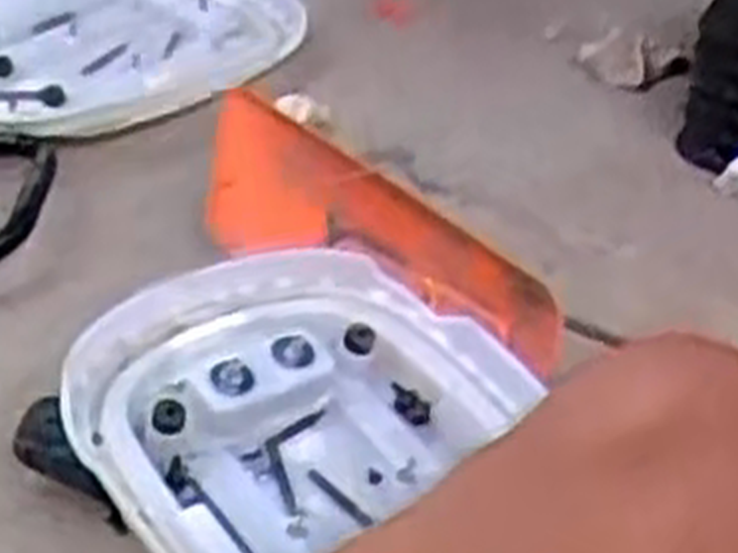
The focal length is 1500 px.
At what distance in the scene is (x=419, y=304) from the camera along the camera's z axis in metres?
1.000

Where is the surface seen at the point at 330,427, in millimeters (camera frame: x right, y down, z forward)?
(-23, 91, 899)

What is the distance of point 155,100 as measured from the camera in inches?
50.97

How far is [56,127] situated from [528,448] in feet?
2.846

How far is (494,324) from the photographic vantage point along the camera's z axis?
1.011 meters

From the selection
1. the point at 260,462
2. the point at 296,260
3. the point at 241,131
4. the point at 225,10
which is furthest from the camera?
the point at 225,10

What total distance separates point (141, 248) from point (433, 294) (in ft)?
0.931

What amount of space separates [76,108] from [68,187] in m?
0.118

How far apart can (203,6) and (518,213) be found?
1.295 feet

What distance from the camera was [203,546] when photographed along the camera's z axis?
802 mm

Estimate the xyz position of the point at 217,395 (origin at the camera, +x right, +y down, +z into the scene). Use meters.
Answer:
(-0.088, 0.069, 0.874)

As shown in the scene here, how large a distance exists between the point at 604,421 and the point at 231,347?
20.85 inches

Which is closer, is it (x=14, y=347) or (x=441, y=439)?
(x=441, y=439)

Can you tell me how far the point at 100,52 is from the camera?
1372 millimetres

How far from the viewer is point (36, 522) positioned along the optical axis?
885mm

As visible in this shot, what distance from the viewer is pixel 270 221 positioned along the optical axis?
1.111 meters

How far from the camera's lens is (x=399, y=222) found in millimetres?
1109

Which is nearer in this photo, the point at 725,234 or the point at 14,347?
the point at 14,347

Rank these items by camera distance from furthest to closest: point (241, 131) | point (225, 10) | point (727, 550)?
1. point (225, 10)
2. point (241, 131)
3. point (727, 550)

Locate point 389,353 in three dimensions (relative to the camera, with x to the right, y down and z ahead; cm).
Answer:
(1.3, 4.9, 94.5)

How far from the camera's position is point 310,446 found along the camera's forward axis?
0.884 meters

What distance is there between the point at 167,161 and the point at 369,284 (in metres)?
0.288
